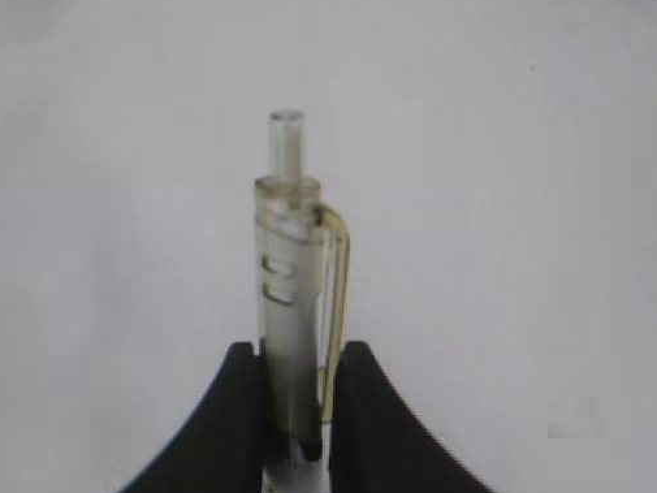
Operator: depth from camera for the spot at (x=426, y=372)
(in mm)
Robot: 251 millimeters or so.
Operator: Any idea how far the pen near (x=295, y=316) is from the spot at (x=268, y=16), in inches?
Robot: About 8.3 inches.
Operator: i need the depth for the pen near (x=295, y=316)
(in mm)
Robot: I'd say 110 millimeters.
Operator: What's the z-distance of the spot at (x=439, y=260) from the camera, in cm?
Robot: Maybe 26.1 centimeters.
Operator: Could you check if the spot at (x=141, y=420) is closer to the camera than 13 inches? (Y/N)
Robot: Y
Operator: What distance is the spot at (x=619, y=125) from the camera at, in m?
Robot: Looks like 0.273 meters.
